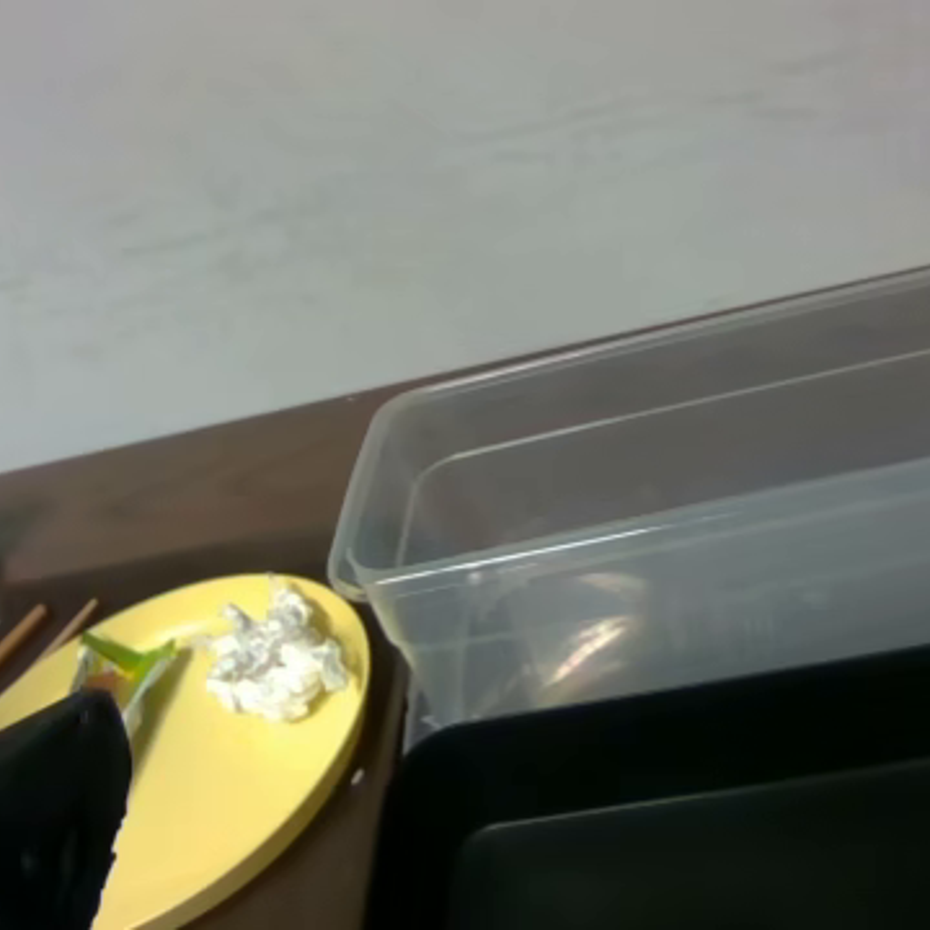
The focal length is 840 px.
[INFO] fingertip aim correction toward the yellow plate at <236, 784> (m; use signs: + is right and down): -0.12, 0.18
